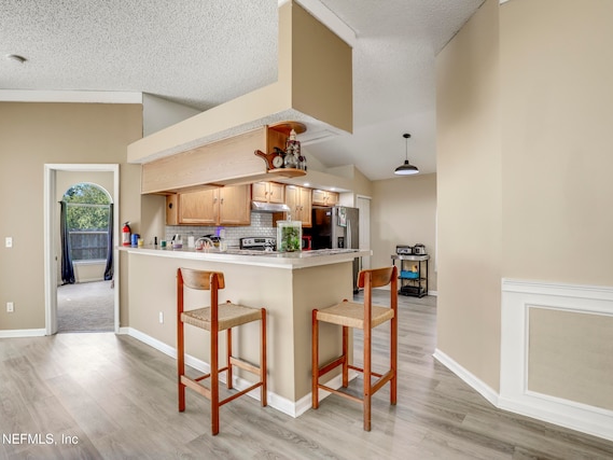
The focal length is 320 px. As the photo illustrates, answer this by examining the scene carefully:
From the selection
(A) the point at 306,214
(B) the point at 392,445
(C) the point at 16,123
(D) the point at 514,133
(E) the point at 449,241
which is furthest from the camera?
(A) the point at 306,214

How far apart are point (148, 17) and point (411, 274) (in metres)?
5.69

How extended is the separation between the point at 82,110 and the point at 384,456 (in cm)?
477

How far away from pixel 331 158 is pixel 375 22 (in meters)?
4.16

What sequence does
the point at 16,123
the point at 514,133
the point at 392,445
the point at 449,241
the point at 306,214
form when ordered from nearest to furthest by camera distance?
the point at 392,445
the point at 514,133
the point at 449,241
the point at 16,123
the point at 306,214

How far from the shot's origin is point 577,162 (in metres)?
2.02

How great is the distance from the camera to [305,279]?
7.57 feet

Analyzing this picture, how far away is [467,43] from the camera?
270cm

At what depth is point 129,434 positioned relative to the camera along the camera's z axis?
200 centimetres

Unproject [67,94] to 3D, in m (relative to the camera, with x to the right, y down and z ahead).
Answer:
(-2.96, -1.68, 3.91)

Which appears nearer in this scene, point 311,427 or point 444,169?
point 311,427

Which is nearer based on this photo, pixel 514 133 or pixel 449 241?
pixel 514 133

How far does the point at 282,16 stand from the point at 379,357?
3.11m

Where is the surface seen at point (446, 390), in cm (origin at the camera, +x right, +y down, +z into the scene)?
(112, 128, 255)

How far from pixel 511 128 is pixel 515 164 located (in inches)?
10.1

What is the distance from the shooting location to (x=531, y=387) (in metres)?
2.19

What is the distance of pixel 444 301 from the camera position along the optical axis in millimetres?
3084

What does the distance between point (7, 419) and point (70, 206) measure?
693 cm

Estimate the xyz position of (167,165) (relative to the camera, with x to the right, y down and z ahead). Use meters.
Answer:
(-1.61, -0.75, 3.66)

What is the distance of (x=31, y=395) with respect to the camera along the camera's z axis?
2.46m

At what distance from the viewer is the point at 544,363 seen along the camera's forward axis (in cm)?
215

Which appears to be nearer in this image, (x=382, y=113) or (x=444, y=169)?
(x=444, y=169)

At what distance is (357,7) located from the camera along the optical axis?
2443mm
